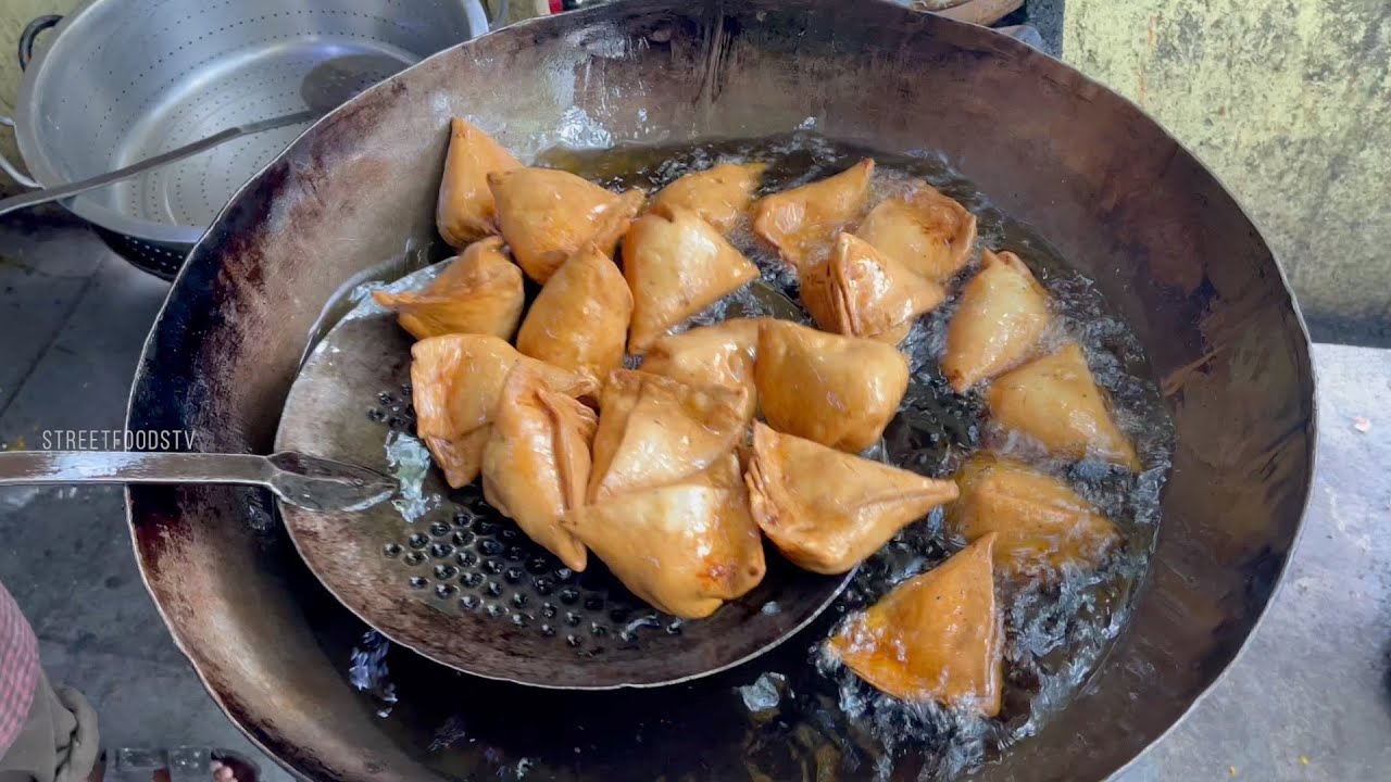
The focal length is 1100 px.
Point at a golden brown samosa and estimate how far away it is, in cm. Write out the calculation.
Location: (830, 501)
Endpoints: (744, 479), (953, 499)
Size in pixels = sqrt((953 - 744)^2 + (499 - 479)^2) = 210 px
Physical size: about 8.7 cm
Distance = focal length * physical size / size in pixels = 1100 * 8.7 / 210 = 45.6 cm
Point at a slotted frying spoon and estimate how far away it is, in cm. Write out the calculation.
Location: (485, 551)
Endpoints: (279, 430), (710, 672)
Size in pixels = sqrt((710 - 279)^2 + (672 - 430)^2) = 494 px
Physical size: about 20.8 cm
Distance = focal length * physical size / size in pixels = 1100 * 20.8 / 494 = 46.3 cm
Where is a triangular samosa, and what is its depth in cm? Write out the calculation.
Location: (539, 461)
Endpoints: (527, 366), (566, 567)
Size in pixels = sqrt((566 - 527)^2 + (567 - 366)^2) = 205 px
Physical size: about 8.6 cm
Distance = focal length * physical size / size in pixels = 1100 * 8.6 / 205 = 46.1 cm
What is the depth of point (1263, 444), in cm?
46.7
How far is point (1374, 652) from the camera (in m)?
0.685
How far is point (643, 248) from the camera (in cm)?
53.8
